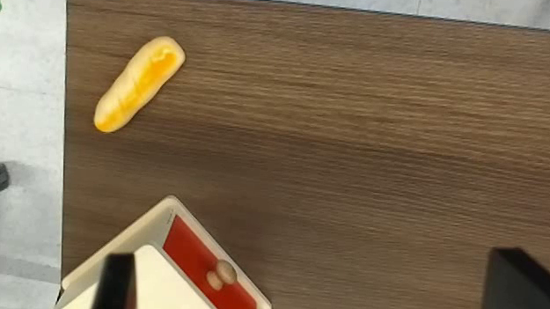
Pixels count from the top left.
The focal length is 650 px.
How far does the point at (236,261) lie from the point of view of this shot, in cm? The depth is 60.0 cm.
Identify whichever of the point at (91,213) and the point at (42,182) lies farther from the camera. Probably the point at (42,182).
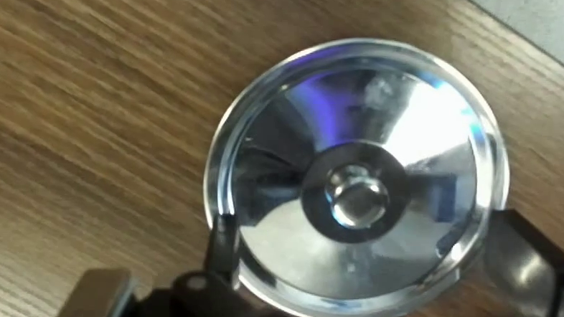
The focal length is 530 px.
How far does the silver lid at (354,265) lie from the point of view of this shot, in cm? The depth is 17.3 cm.
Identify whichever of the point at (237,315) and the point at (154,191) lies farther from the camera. Probably the point at (154,191).
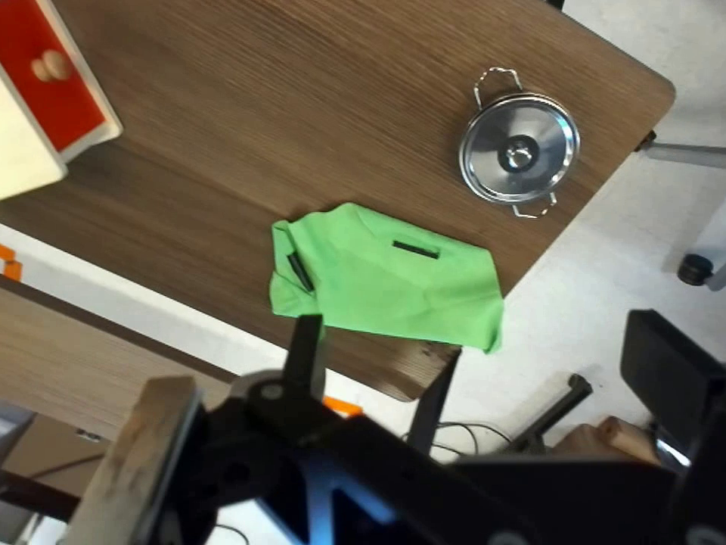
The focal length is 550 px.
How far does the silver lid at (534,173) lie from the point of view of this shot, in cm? The depth is 47.5 cm.
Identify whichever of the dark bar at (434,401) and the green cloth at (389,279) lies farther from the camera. Probably the dark bar.
